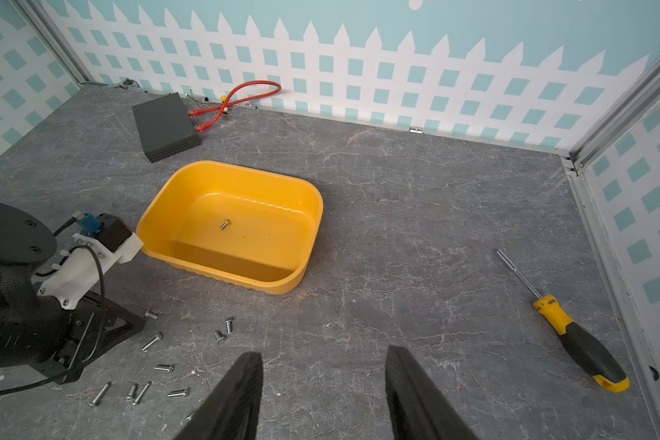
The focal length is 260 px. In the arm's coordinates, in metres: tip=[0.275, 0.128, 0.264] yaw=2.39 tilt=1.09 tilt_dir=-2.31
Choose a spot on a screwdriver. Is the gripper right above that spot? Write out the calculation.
Screwdriver: at (587, 350)
Spot straight below the gripper: (326, 407)
Error right in the image ~ 0.312 m
Error up in the image ~ 0.056 m
Image right, in the arm's axes = (cos(yaw), sin(yaw)) = (cos(2.39), sin(2.39)) = (-0.731, 0.683)
Image up, in the arm's axes = (-sin(yaw), cos(yaw)) = (-0.683, -0.731)
Move = error right * image right + error up * image up = 0.312 * (-0.731, 0.683) + 0.056 * (-0.683, -0.731) = (-0.266, 0.172) m
Target = tip + move = (0.275, 0.128) + (-0.266, 0.172) = (0.009, 0.300) m
Distance to move = sqrt((-0.266)**2 + 0.172**2) = 0.317 m
Lined up (within 0.02 m)? 0.317 >= 0.02, so no
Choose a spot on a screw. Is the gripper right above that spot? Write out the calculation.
Screw: at (94, 403)
Spot straight below the gripper: (326, 407)
Error right in the image ~ -0.272 m
Error up in the image ~ 0.000 m
Image right, in the arm's axes = (cos(yaw), sin(yaw)) = (cos(2.39), sin(2.39)) = (-0.731, 0.683)
Image up, in the arm's axes = (-sin(yaw), cos(yaw)) = (-0.683, -0.731)
Move = error right * image right + error up * image up = -0.272 * (-0.731, 0.683) + 0.000 * (-0.683, -0.731) = (0.199, -0.186) m
Target = tip + move = (0.275, 0.128) + (0.199, -0.186) = (0.474, -0.058) m
Distance to move = sqrt(0.199**2 + (-0.186)**2) = 0.272 m
Lined up (within 0.02 m)? 0.272 >= 0.02, so no
